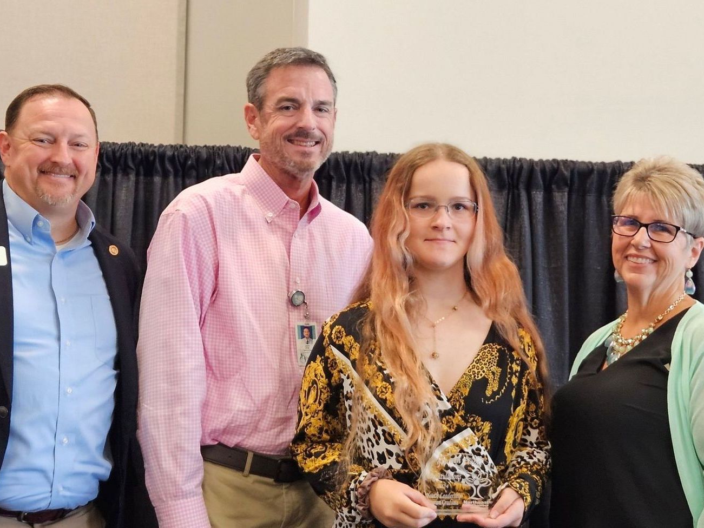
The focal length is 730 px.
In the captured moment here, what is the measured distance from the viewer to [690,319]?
5.94 feet

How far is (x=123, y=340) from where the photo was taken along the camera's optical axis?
195 centimetres

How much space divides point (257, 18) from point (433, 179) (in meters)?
2.22

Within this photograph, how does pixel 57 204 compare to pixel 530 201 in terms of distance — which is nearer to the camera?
pixel 57 204

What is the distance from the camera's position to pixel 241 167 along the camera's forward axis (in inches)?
122

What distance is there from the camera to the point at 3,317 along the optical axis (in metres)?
1.73

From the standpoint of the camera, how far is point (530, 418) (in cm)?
176

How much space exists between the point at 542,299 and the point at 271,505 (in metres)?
1.63

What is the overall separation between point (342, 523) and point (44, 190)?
3.72ft

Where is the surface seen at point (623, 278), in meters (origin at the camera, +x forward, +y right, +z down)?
(1.97, 0.73, 0.04)

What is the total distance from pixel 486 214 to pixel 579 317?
5.16 feet

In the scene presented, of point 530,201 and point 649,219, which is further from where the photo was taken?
point 530,201

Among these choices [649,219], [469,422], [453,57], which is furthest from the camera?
[453,57]

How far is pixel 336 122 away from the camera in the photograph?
10.1 ft

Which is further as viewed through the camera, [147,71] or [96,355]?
[147,71]

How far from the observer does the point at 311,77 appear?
2.12 metres

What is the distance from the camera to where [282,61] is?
2.12 meters

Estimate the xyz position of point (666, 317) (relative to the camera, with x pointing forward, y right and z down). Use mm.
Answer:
(1905, 823, 139)

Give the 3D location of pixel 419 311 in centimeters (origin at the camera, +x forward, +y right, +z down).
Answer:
(177, 16, 11)

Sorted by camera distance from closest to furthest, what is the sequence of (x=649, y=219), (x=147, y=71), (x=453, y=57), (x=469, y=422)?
1. (x=469, y=422)
2. (x=649, y=219)
3. (x=453, y=57)
4. (x=147, y=71)

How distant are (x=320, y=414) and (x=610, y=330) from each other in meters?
0.91

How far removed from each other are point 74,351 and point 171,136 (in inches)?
81.7

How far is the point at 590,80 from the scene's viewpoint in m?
3.22
